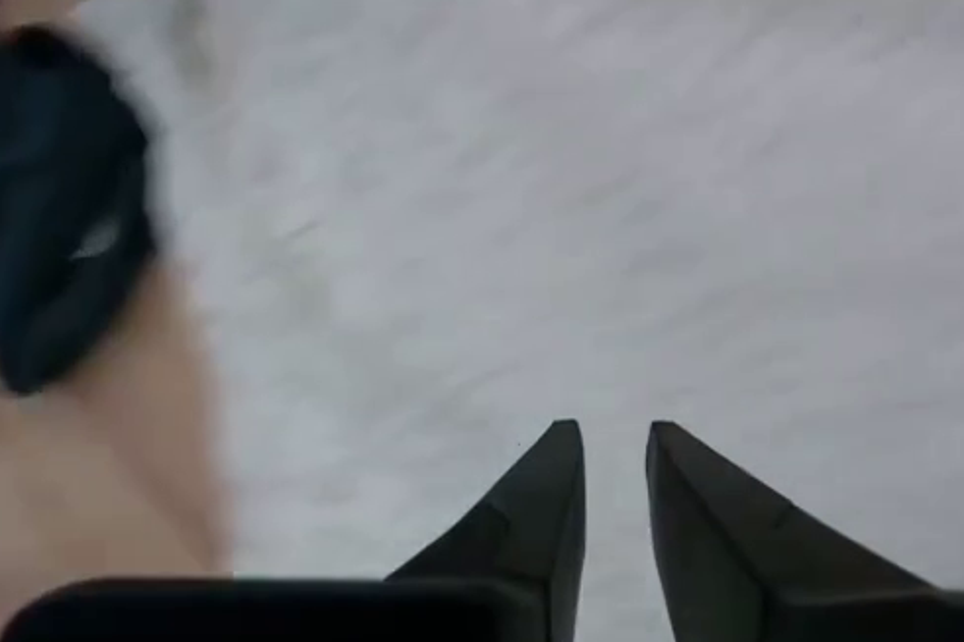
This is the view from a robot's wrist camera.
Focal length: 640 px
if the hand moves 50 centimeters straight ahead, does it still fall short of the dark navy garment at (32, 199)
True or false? false
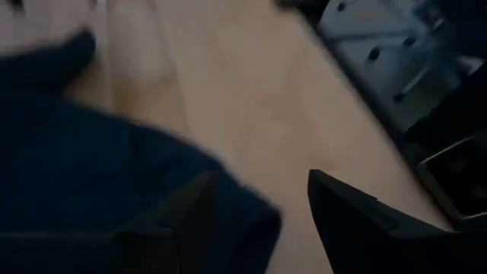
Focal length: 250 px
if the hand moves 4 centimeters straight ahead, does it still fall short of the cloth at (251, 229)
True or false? false
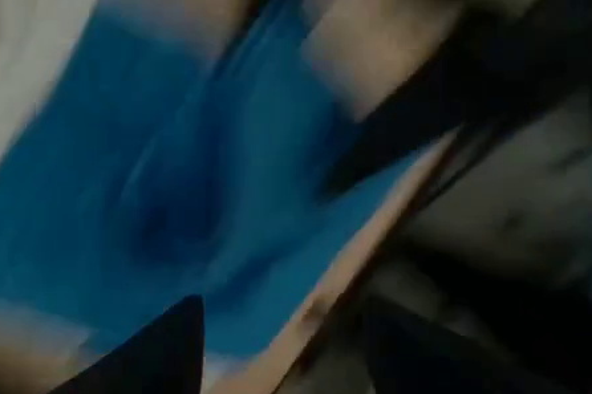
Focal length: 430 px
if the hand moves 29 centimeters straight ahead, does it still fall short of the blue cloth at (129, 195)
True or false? false
